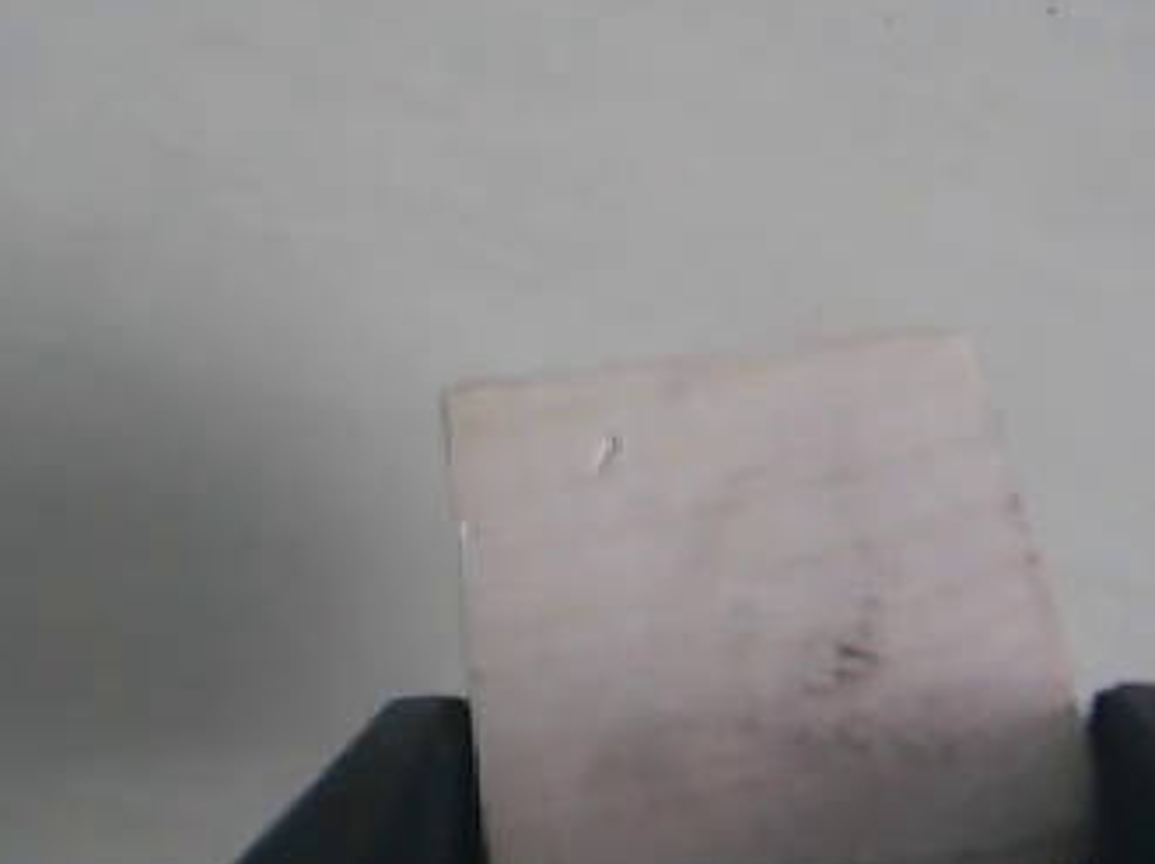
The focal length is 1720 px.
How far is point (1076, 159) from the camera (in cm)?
22.2
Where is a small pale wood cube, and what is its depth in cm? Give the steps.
Position in the image: (778, 715)
Edges: (475, 710), (1059, 642)
Span in the image = √((1059 - 475)² + (710 - 642)²) = 588 px
Physical span ≈ 3.9 cm
Distance from the camera = focal length · physical span / span in the image = 1720 · 3.9 / 588 = 11.4 cm
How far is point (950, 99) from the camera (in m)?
0.224
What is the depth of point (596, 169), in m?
0.216
